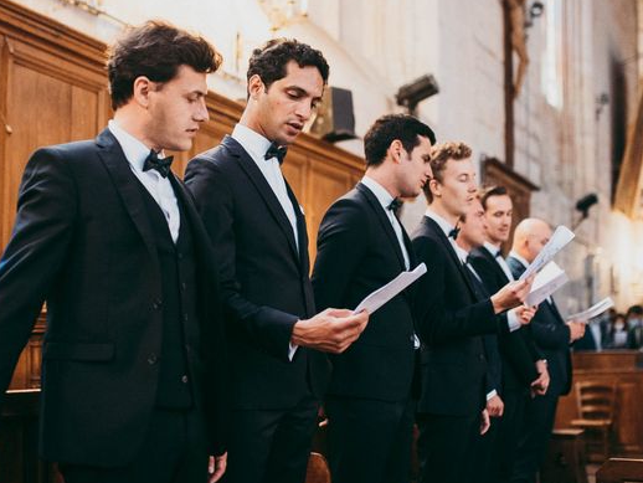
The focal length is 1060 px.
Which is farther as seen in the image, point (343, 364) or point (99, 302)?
point (343, 364)

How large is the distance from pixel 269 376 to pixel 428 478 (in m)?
1.48

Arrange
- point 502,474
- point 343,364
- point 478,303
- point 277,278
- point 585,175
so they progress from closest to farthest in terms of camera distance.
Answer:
point 277,278
point 343,364
point 478,303
point 502,474
point 585,175

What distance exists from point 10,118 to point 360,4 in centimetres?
559

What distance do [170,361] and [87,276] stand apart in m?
0.25

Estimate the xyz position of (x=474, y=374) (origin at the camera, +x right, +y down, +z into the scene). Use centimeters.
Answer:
(59, 51, 406)

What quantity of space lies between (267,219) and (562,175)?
13.7m

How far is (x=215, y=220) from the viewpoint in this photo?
2.68 meters

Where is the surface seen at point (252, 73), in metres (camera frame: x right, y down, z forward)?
(-0.19, -0.47, 2.99)

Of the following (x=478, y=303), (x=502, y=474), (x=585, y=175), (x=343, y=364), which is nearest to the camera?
(x=343, y=364)

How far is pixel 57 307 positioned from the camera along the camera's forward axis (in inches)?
85.9

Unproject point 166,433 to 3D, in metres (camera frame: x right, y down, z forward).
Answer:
(-0.32, 0.40, 2.21)

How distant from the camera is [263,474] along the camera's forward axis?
265cm

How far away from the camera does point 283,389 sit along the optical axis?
2.66 metres

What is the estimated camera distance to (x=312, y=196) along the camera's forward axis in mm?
8155

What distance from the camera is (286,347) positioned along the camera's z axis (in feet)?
8.47

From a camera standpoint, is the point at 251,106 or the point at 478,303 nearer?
the point at 251,106

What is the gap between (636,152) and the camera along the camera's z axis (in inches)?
740

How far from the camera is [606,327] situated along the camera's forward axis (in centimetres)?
1592

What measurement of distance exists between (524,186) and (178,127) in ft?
35.7

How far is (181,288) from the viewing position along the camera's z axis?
2297 mm

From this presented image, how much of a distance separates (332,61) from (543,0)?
7.18 meters

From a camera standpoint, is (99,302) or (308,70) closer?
(99,302)
